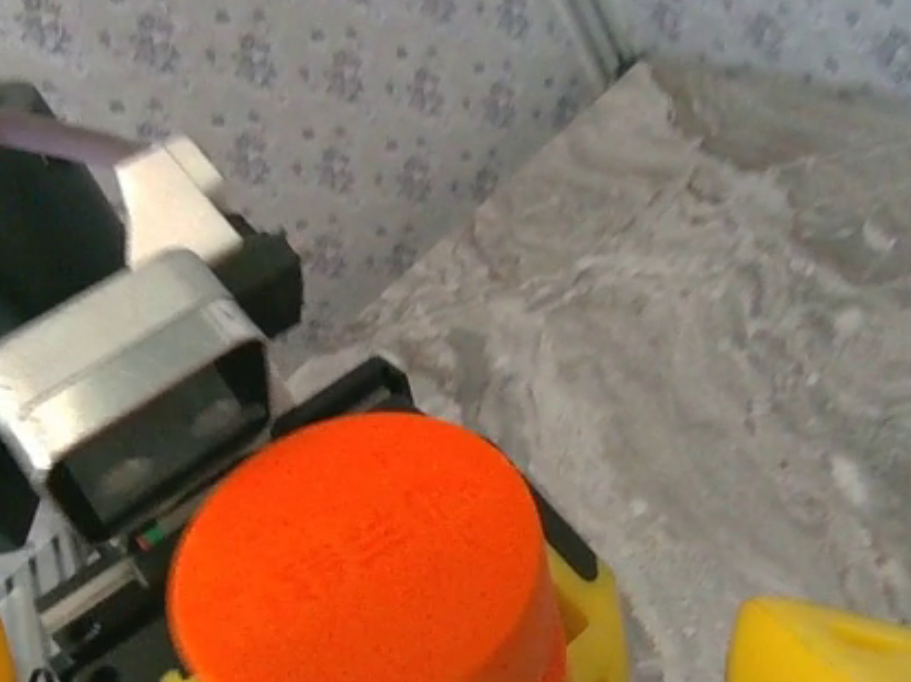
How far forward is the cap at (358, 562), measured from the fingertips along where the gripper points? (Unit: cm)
1.4 centimetres.
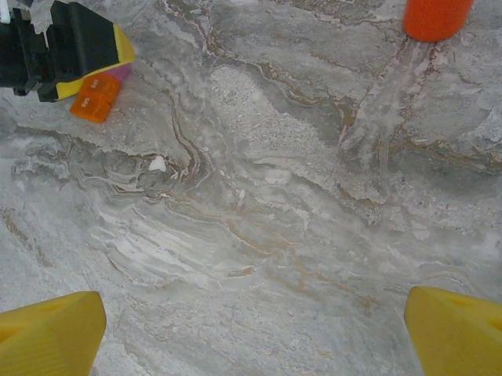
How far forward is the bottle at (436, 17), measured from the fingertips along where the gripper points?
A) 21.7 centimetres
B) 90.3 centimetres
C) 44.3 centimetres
A
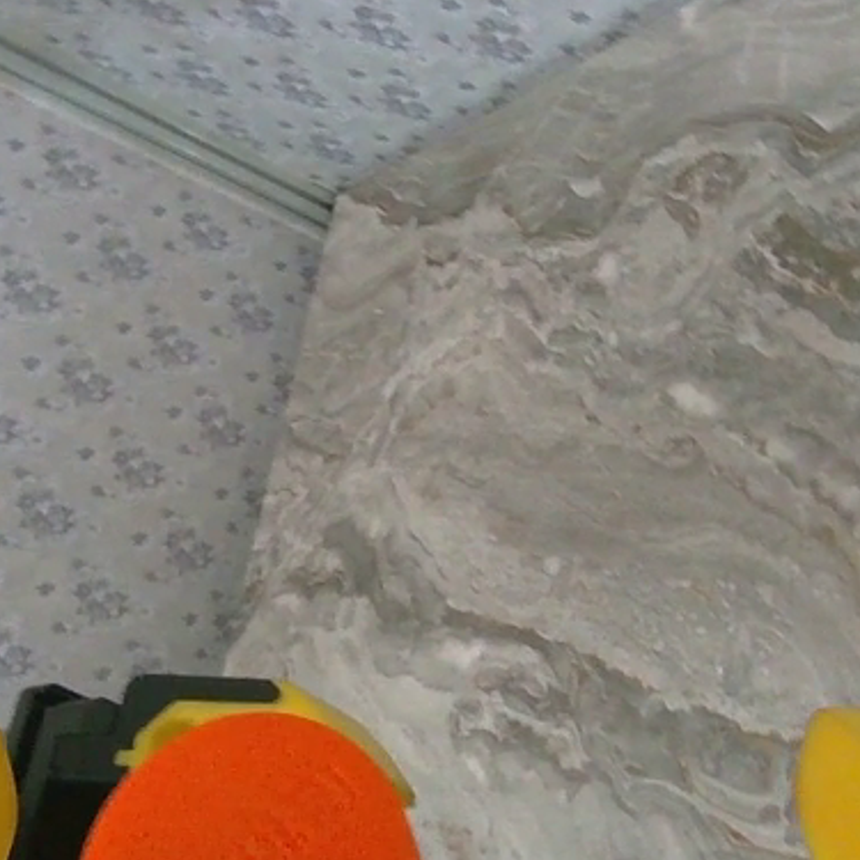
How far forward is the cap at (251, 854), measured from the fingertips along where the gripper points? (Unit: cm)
2.2 centimetres.
